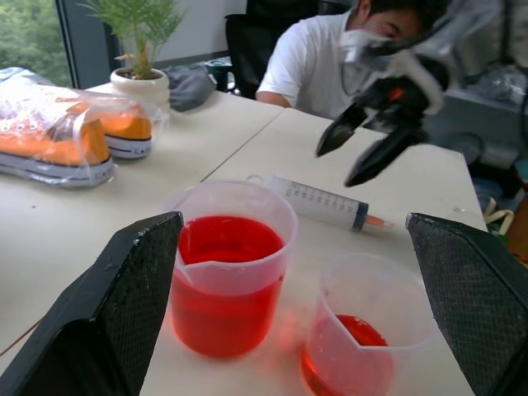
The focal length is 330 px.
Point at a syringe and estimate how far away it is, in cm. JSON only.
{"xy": [316, 204], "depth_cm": 38.5}
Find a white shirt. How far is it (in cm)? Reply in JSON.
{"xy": [305, 69], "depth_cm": 90.4}
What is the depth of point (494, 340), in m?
0.063
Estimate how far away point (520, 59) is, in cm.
29.1
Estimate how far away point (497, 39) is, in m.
0.285
